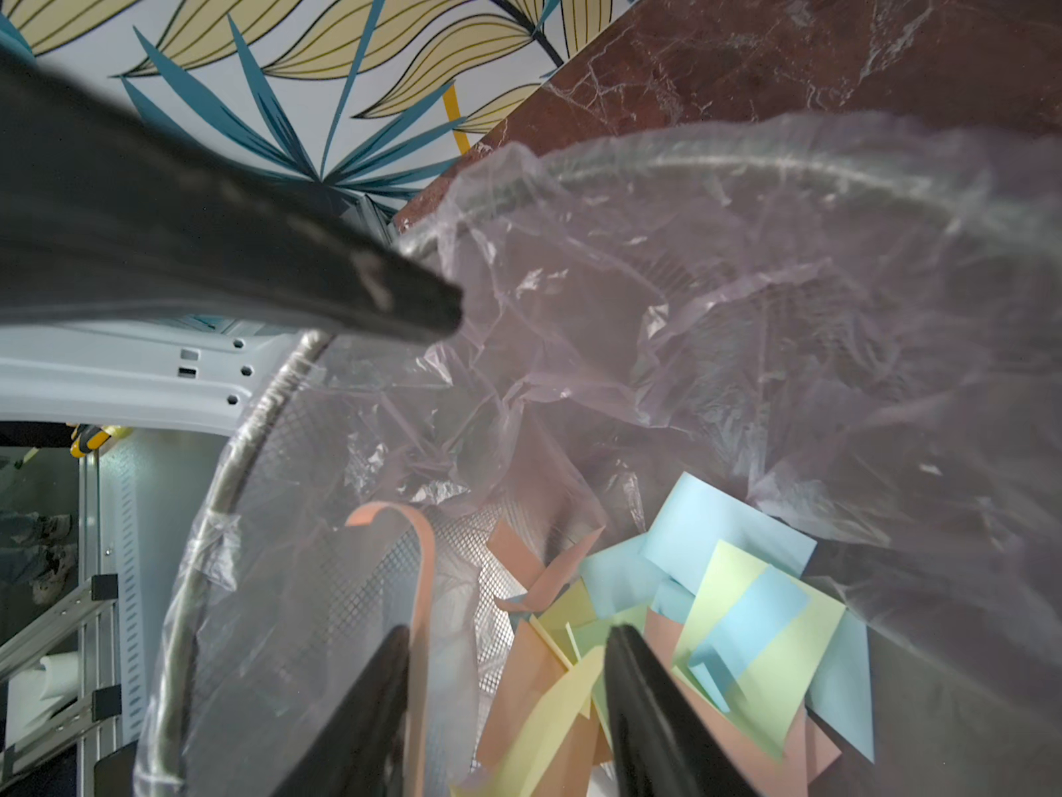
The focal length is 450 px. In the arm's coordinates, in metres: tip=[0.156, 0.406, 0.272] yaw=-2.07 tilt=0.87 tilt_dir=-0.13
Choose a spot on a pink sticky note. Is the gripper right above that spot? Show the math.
Pink sticky note: pixel (562, 568)
Spot straight below the gripper: (634, 593)
Error right in the picture ≈ -0.044 m
Error up in the picture ≈ 0.010 m
Picture right, in the arm's axes = (cos(yaw), sin(yaw)) = (cos(-2.07), sin(-2.07)) = (-0.479, -0.878)
Picture up, in the arm's axes = (-sin(yaw), cos(yaw)) = (0.878, -0.479)
Move = error right × picture right + error up × picture up = -0.044 × (-0.479, -0.878) + 0.010 × (0.878, -0.479) = (0.030, 0.034) m
Goal = tip + move = (0.156, 0.406) + (0.030, 0.034) = (0.186, 0.440) m
Length of the move = √(0.030² + 0.034²) = 0.045 m
Lined up (within 0.02 m)? 0.045 ≥ 0.02, so no
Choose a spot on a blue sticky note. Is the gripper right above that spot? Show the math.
Blue sticky note: pixel (841, 701)
Spot straight below the gripper: (634, 593)
Error right in the picture ≈ 0.085 m
Error up in the picture ≈ -0.037 m
Picture right, in the arm's axes = (cos(yaw), sin(yaw)) = (cos(-2.07), sin(-2.07)) = (-0.479, -0.878)
Picture up, in the arm's axes = (-sin(yaw), cos(yaw)) = (0.878, -0.479)
Move = error right × picture right + error up × picture up = 0.085 × (-0.479, -0.878) + (-0.037) × (0.878, -0.479) = (-0.073, -0.057) m
Goal = tip + move = (0.156, 0.406) + (-0.073, -0.057) = (0.083, 0.349) m
Length of the move = √((-0.073)² + (-0.057)²) = 0.093 m
Lined up (within 0.02 m)? 0.093 ≥ 0.02, so no
